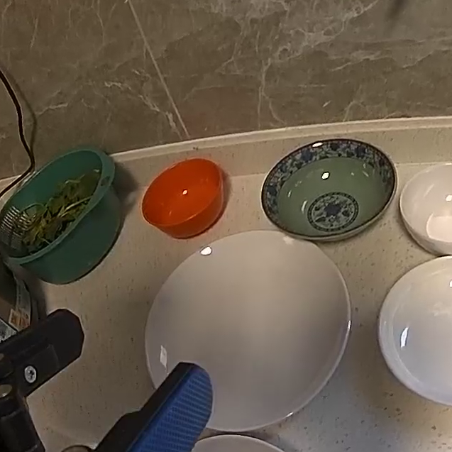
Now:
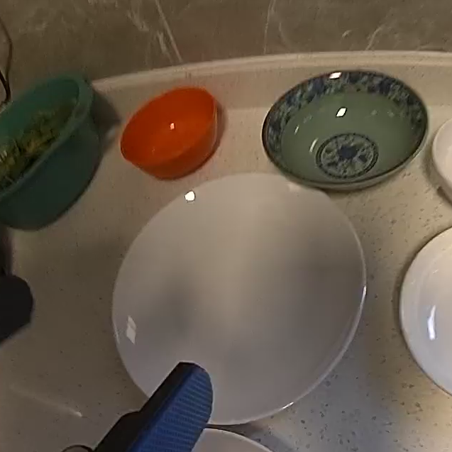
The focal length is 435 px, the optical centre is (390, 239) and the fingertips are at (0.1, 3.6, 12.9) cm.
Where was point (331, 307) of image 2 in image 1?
[322, 335]
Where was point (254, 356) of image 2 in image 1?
[260, 376]
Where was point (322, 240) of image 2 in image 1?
[313, 281]
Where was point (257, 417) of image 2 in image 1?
[266, 424]
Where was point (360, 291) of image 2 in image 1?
[346, 321]
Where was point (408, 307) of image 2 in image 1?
[385, 331]
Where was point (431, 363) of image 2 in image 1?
[406, 375]
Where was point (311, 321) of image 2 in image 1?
[308, 347]
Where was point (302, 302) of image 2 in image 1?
[300, 332]
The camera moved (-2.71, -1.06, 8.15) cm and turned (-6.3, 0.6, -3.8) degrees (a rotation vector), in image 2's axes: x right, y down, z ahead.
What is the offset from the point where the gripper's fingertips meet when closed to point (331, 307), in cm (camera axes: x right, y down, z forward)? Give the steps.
In image 1: (322, 335)
Lens distortion: too large to triangulate
Depth by eye ~ 34.5 cm
Right of the camera = (x - centre x) * depth / focal length = (331 - 390) * 34.5 / 435 = -4.7 cm
Down from the camera = (y - centre y) * depth / focal length = (307 - 239) * 34.5 / 435 = 5.4 cm
Offset = (right, down, depth) - fingertips = (-4.7, 5.4, 34.5) - (0.1, 3.6, 12.9) = (-4.8, 1.8, 21.6) cm
Between the fingers? no
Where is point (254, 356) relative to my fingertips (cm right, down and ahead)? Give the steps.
In image 1: (260, 376)
Lens distortion: too large to triangulate
Depth by eye ~ 32.4 cm
Right of the camera ~ -10.8 cm
Down from the camera ~ 9.3 cm
Offset = (right, down, depth) - fingertips = (-10.8, 9.3, 32.4) - (0.1, 3.6, 12.9) = (-10.9, 5.7, 19.5) cm
Between the fingers? no
